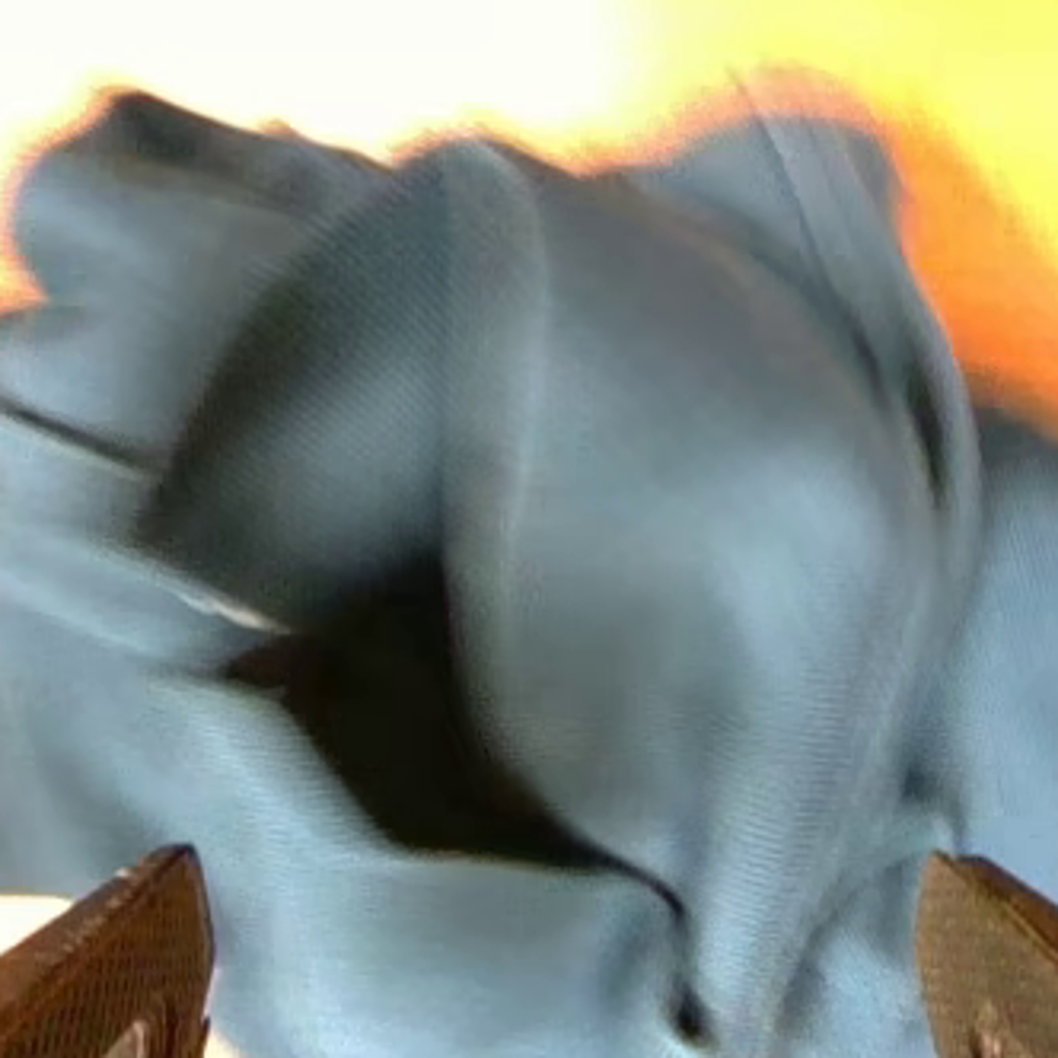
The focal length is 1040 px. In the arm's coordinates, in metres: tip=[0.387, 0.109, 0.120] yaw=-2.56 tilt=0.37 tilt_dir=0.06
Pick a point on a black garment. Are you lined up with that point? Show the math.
Black garment: at (705, 511)
Where the gripper would land: (743, 623)
Error right in the image ≈ -0.007 m
Error up in the image ≈ 0.018 m
Image right, in the arm's axes = (cos(yaw), sin(yaw)) = (cos(-2.56), sin(-2.56)) = (-0.836, -0.549)
Image up, in the arm's axes = (-sin(yaw), cos(yaw)) = (0.549, -0.836)
Move = error right · image right + error up · image up = -0.007 · (-0.836, -0.549) + 0.018 · (0.549, -0.836) = (0.016, -0.011) m
New position = tip + move = (0.387, 0.109) + (0.016, -0.011) = (0.403, 0.098) m
Distance to move = √(0.016² + (-0.011)²) = 0.019 m
Lined up (within 0.02 m)? 0.019 < 0.02, so yes
